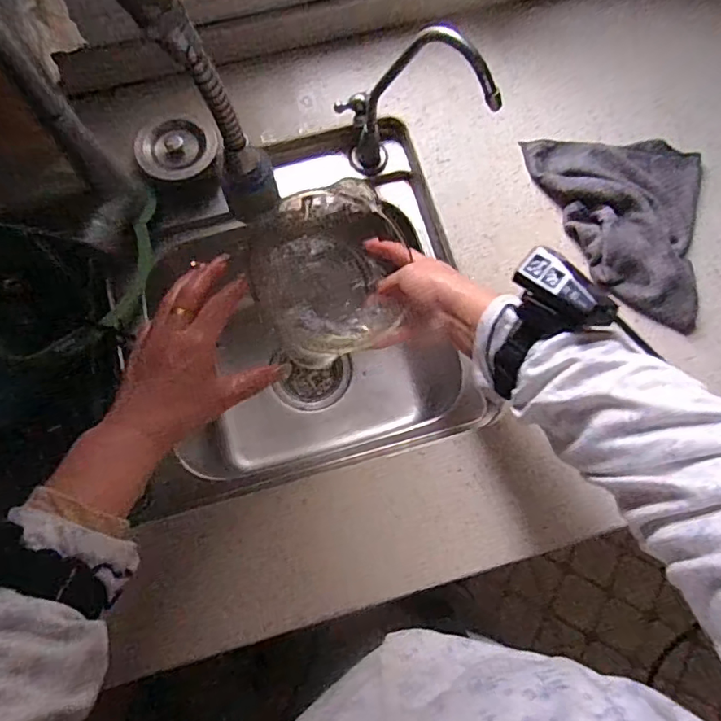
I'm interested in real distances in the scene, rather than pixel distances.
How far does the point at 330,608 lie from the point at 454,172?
447 millimetres

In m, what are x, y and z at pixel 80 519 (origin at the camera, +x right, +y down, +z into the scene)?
(-0.157, 0.089, 0.296)

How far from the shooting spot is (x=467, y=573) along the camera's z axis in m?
0.459

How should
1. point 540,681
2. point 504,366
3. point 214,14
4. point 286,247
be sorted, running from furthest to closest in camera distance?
point 214,14 > point 286,247 > point 504,366 > point 540,681

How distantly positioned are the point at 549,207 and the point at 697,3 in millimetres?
356

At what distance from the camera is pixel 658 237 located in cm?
52.6

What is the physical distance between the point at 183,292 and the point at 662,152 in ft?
1.683

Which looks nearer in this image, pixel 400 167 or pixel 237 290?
pixel 237 290

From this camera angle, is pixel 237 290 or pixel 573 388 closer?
pixel 573 388

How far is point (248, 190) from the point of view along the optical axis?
0.371 m

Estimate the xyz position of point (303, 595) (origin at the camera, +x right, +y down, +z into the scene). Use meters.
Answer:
(-0.049, 0.202, 0.455)

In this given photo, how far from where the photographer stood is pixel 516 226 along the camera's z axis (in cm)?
55.0

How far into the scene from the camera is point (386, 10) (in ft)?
1.984

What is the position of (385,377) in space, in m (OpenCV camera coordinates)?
(0.034, 0.023, 0.719)

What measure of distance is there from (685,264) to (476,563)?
0.358 meters

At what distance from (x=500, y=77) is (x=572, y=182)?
0.550ft

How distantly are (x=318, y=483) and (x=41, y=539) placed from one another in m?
0.246

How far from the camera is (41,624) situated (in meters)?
0.263

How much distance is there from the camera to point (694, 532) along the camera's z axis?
0.256 metres

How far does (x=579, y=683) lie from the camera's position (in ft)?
0.783

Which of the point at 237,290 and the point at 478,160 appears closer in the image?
the point at 237,290

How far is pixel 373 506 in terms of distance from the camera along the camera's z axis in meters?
0.485

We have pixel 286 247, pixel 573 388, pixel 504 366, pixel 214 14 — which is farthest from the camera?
pixel 214 14
